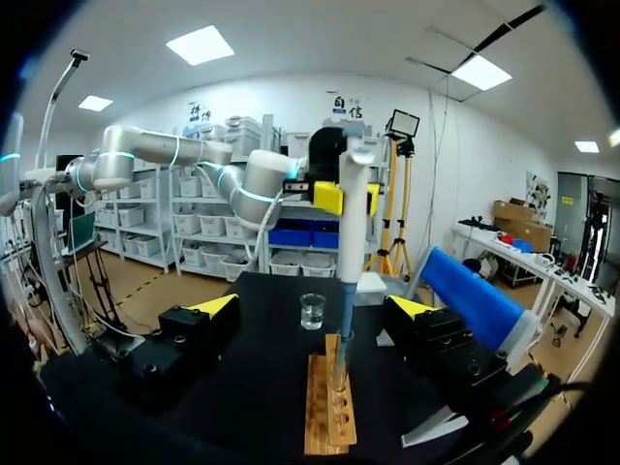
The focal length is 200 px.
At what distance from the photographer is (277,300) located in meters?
0.629

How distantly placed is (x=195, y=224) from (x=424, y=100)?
3321 millimetres

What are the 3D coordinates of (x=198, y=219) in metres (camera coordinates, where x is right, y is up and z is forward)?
(-1.341, 0.076, 2.098)

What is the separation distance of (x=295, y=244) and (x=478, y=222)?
205.6cm

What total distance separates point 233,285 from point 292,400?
19.99 inches

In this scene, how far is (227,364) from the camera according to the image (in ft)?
1.119

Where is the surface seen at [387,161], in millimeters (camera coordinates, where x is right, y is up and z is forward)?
(691, 613, 1784)

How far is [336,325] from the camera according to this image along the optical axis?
521 millimetres

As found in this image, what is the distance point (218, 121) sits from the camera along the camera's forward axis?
88.20 inches

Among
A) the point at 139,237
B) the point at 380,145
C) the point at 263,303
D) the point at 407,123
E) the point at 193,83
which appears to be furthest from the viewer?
the point at 139,237

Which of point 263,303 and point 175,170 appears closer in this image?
point 263,303

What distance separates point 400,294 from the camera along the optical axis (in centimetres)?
62.5

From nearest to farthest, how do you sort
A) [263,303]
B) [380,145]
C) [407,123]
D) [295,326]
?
[295,326]
[263,303]
[407,123]
[380,145]

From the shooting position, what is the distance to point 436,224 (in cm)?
240.7

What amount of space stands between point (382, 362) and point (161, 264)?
2.804m

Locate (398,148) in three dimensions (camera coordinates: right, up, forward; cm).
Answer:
(92.0, 84.1, 197.8)

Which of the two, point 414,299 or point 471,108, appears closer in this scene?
point 414,299

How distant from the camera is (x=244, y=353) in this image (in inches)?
15.25

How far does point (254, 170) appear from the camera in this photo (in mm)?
385

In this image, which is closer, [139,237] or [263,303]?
[263,303]

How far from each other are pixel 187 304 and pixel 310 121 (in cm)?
241.5

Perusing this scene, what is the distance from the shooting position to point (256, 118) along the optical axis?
2.229 metres

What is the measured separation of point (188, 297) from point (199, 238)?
2.187 ft
